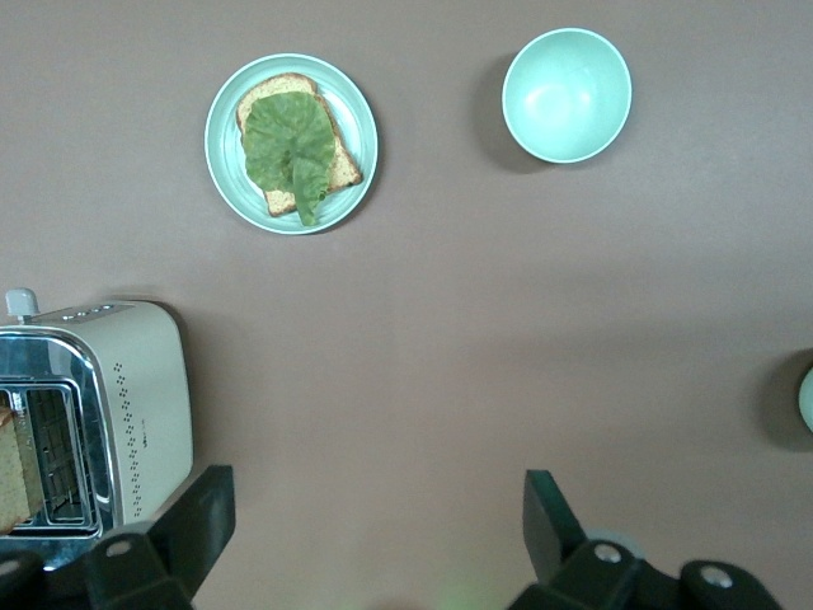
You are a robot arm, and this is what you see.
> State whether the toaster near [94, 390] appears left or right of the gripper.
left
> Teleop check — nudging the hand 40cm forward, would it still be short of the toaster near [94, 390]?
No.
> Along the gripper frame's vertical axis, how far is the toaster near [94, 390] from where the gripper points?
Down 3.8cm.
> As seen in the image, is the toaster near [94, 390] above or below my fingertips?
Above.
